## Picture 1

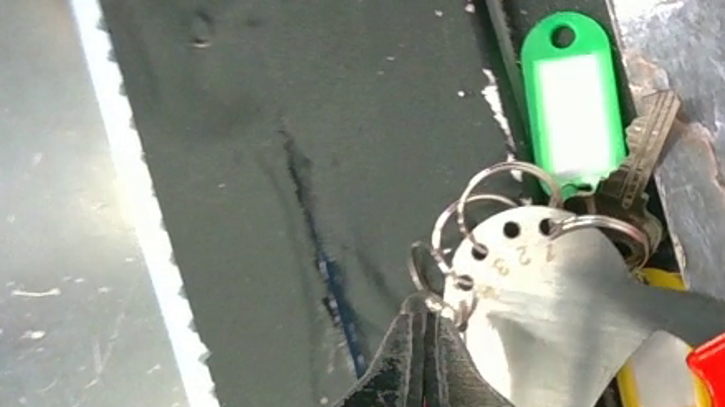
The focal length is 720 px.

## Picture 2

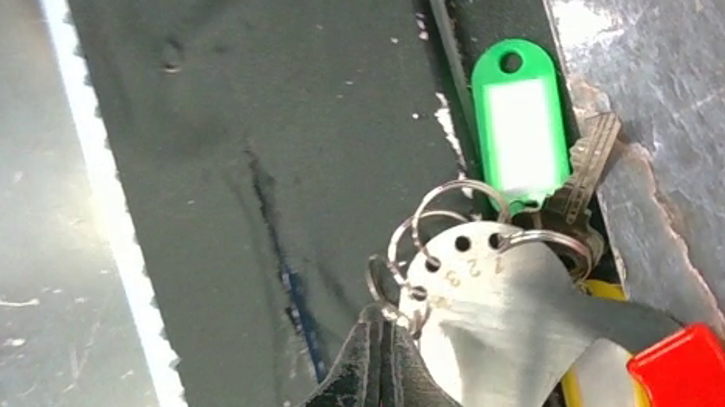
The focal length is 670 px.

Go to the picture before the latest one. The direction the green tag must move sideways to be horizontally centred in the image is left.
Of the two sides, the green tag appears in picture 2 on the right.
